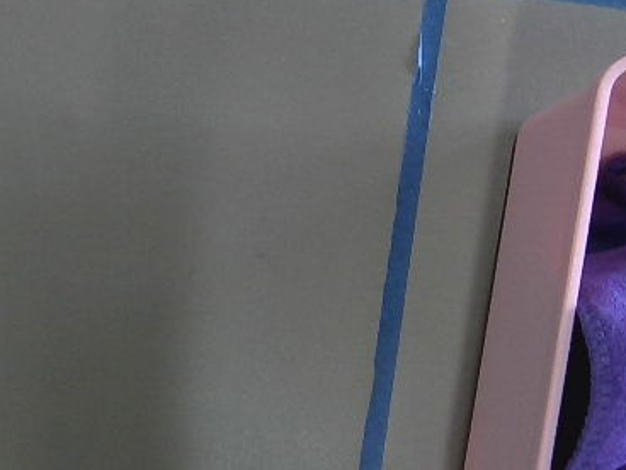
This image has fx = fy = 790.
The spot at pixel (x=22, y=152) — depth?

0.346m.

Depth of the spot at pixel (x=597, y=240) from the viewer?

0.348m.

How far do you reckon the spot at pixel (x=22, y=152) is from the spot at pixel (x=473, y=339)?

0.222m.

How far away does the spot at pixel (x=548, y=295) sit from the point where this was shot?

0.281m.

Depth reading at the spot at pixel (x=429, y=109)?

0.360m.

